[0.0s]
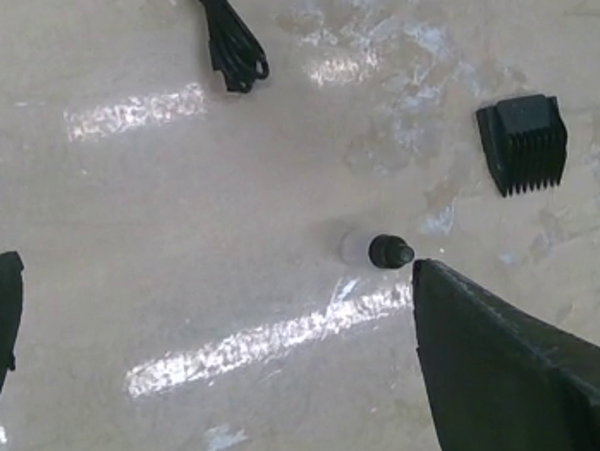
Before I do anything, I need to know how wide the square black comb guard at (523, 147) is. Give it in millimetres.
50

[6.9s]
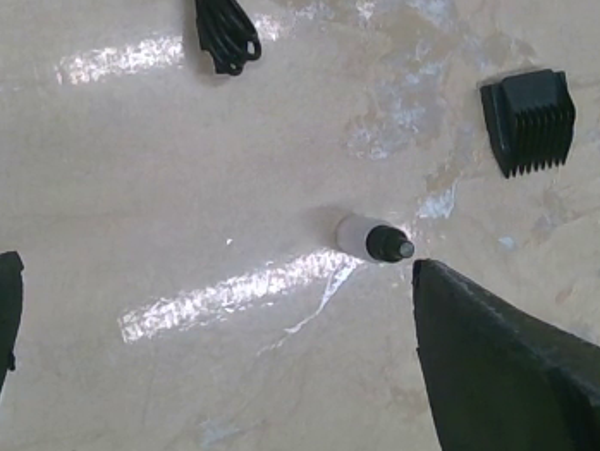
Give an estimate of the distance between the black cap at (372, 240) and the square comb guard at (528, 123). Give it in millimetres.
117

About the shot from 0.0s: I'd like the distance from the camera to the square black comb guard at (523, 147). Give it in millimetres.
371

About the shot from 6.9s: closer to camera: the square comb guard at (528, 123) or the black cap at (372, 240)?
black cap

